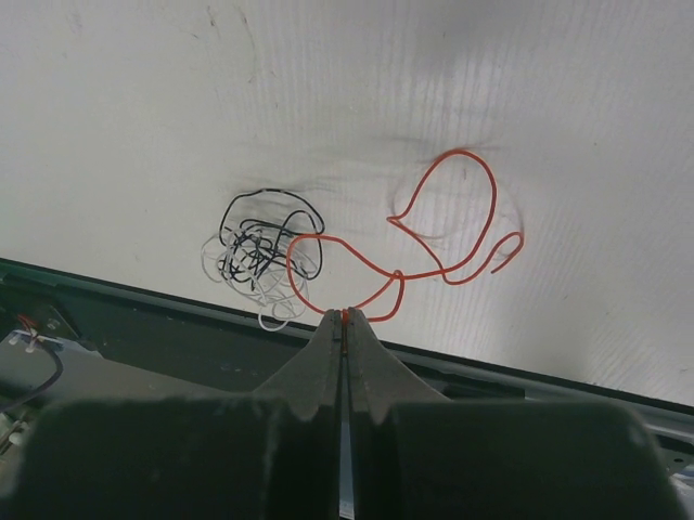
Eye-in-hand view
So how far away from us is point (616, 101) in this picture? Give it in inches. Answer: About 6.8 inches.
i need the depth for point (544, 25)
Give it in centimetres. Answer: About 16.1 centimetres.
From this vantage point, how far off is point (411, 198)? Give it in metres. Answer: About 0.236 metres.
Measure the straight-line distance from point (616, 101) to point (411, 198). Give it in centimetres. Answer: About 10.3 centimetres.
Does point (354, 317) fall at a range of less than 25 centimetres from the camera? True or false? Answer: True.
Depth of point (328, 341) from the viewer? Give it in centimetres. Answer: About 10.8 centimetres.
